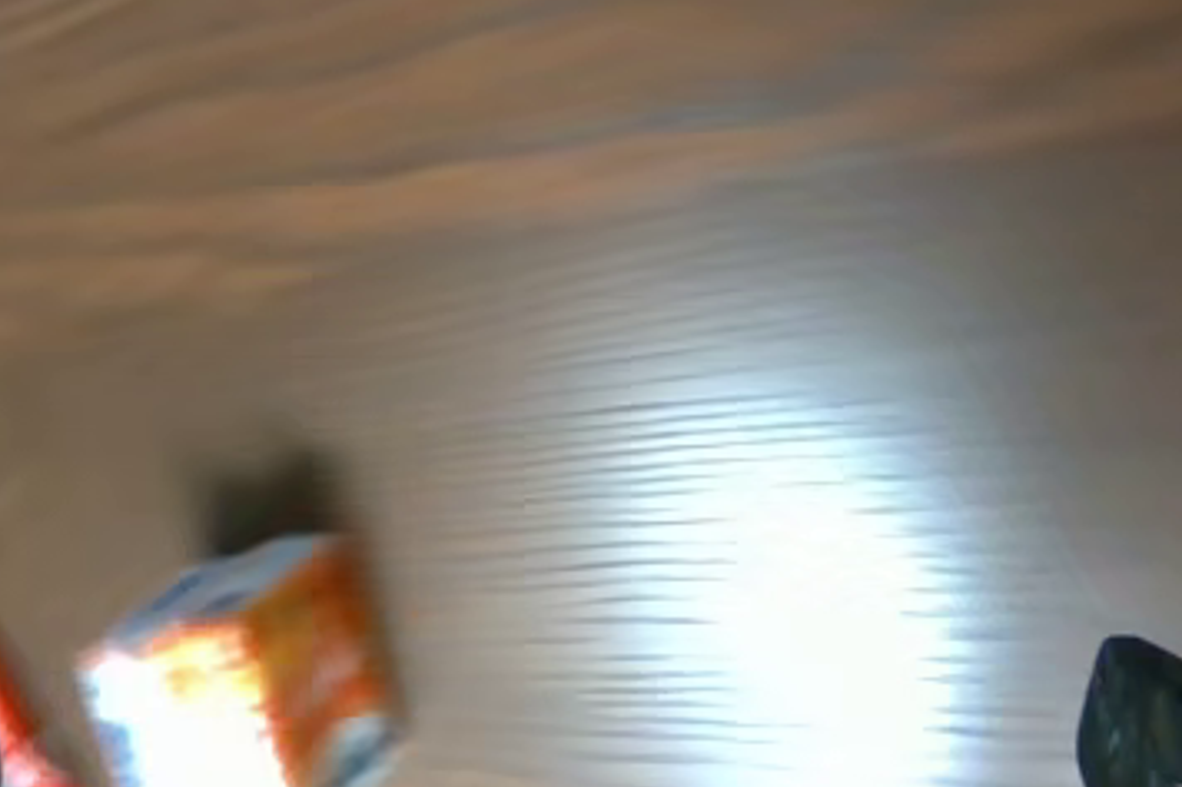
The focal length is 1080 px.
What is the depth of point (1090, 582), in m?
0.226
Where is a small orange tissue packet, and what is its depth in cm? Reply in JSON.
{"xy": [240, 702], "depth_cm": 26.6}
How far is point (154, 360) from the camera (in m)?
0.310
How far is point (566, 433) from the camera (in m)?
0.264
